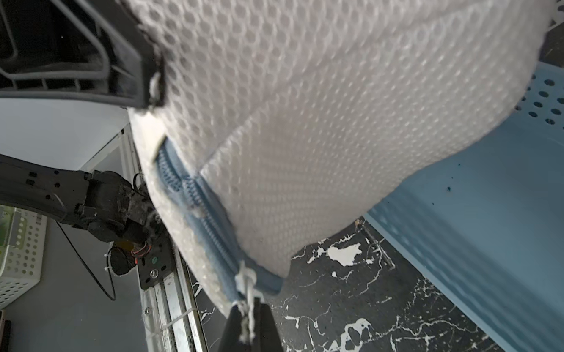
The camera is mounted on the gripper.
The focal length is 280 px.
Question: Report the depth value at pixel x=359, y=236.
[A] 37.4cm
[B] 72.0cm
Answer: A

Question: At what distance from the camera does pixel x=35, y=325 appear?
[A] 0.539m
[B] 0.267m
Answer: A

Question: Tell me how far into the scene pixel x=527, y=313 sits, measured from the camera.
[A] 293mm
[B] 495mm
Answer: A

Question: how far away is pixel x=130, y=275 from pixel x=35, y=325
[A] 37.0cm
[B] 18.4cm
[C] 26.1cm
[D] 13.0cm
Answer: C

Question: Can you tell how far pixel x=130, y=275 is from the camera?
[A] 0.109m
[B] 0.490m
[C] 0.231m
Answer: B

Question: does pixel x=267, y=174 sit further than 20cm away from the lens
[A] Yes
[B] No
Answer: B

